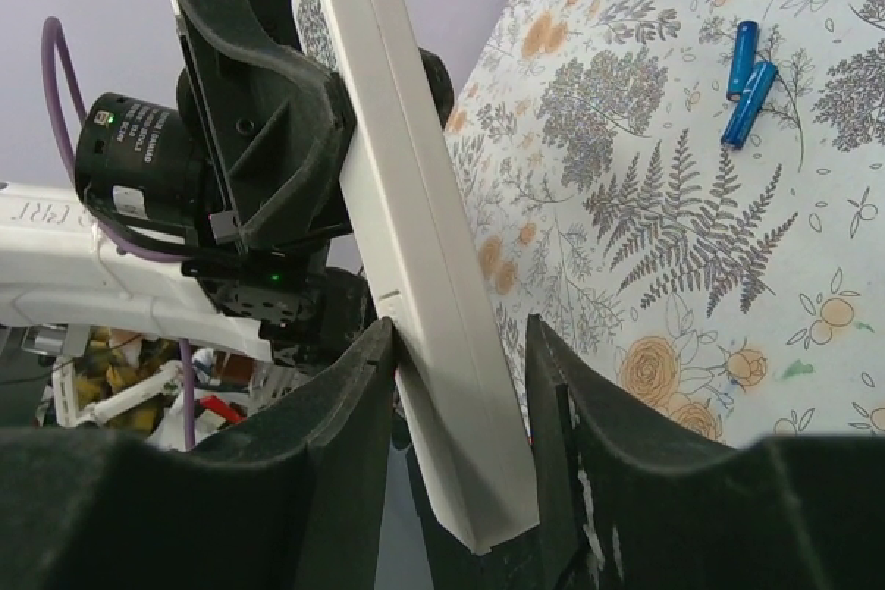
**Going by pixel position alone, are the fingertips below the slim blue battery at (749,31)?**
Yes.

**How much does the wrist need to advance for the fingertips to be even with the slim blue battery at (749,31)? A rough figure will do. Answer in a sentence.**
The axial distance from the jaws to the slim blue battery at (749,31) is 20 cm.

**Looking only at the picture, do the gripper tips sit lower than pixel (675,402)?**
No.

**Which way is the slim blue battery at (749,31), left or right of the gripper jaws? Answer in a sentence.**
From the hand's current position, the slim blue battery at (749,31) is to the right.

